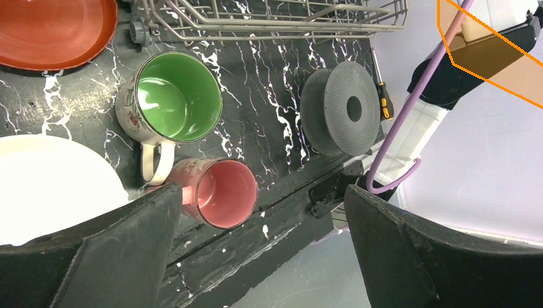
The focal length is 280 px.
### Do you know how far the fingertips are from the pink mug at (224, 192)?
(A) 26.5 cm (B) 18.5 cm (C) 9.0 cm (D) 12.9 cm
A

